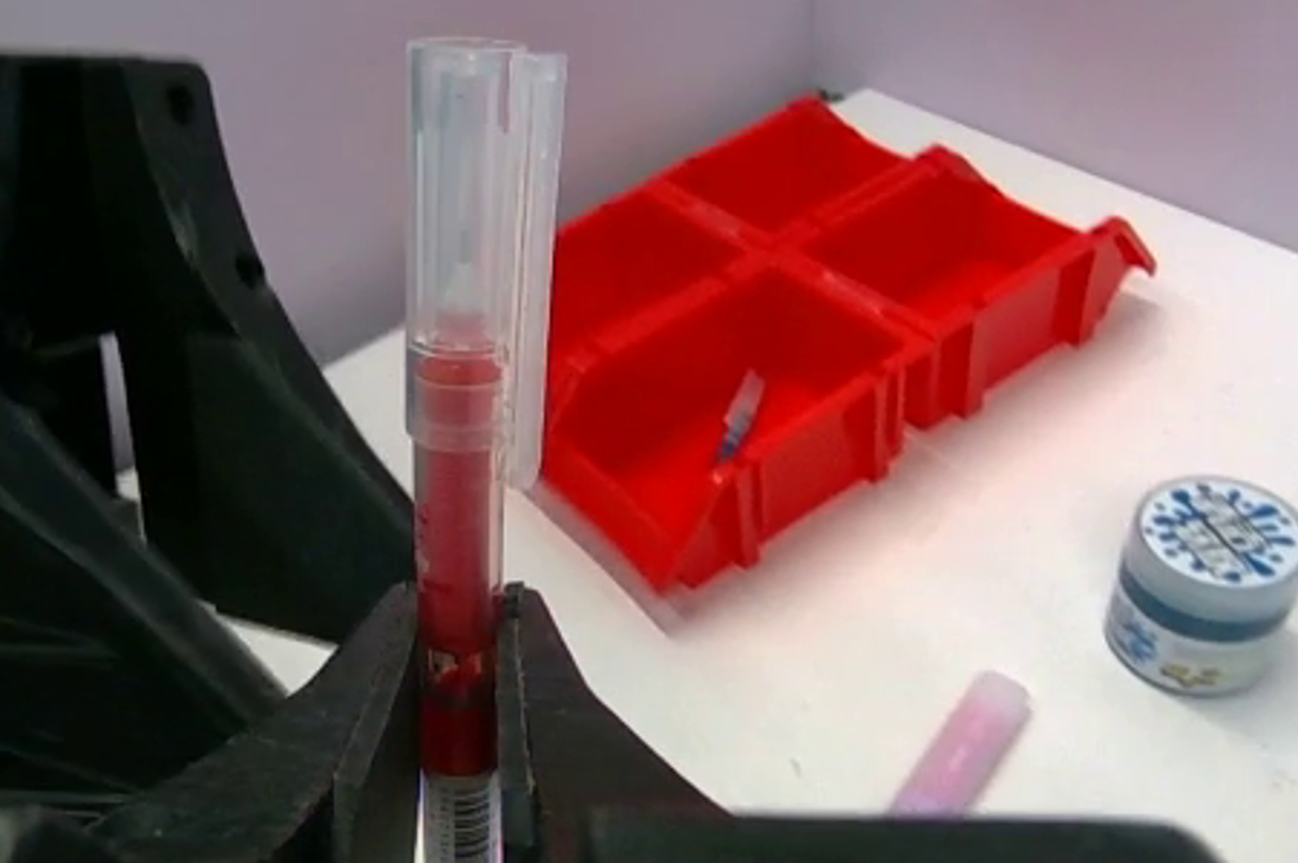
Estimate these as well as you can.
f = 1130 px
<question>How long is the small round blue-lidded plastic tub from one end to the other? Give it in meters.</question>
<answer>0.091</answer>
